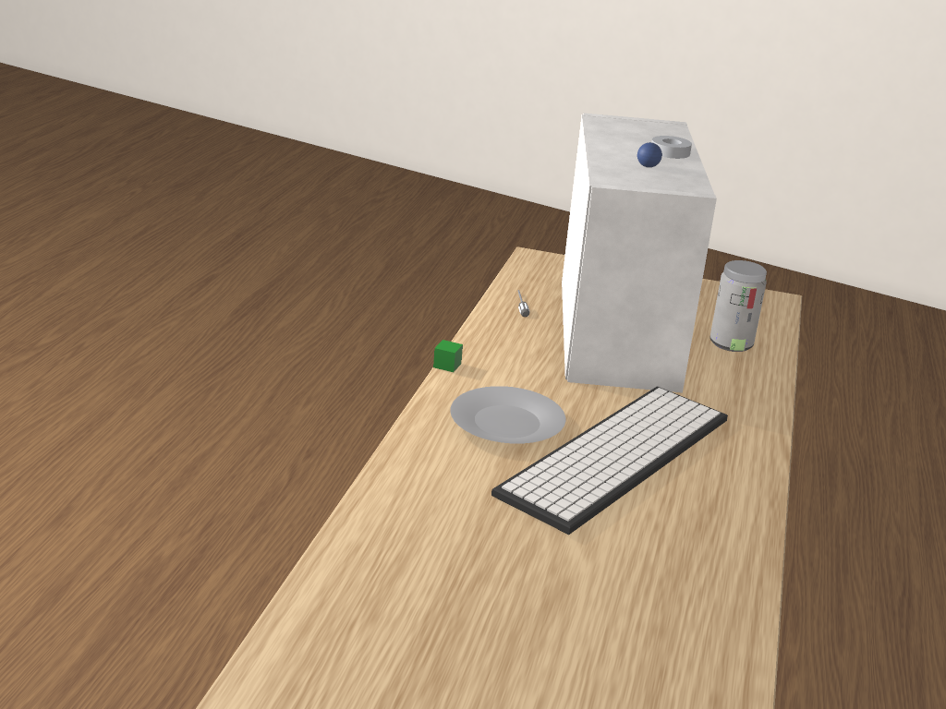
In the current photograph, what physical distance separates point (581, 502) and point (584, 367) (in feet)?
1.25

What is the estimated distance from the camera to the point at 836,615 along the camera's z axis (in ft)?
8.38

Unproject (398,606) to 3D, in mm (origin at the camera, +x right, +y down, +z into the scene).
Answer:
(-88, 298, 1412)

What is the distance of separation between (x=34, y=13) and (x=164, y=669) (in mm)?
4536

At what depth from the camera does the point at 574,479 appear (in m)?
1.66

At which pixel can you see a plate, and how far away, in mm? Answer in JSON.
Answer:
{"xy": [507, 414], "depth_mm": 1837}

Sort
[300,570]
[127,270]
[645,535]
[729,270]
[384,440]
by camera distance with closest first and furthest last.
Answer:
[300,570], [645,535], [384,440], [729,270], [127,270]

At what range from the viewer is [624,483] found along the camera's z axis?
1.67 metres

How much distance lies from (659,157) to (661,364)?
0.33 meters

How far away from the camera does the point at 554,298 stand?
89.02 inches

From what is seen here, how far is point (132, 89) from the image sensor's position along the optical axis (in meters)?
5.70

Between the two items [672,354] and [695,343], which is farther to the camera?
[695,343]

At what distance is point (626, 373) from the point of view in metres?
1.95

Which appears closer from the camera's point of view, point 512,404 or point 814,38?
point 512,404

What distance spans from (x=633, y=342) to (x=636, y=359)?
30mm

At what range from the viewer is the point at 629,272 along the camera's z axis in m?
1.87

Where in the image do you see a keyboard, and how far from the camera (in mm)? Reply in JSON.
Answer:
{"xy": [609, 459], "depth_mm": 1721}

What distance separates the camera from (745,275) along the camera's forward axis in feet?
6.71

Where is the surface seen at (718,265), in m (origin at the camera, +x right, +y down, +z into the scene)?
(0.887, -0.322, 4.334)
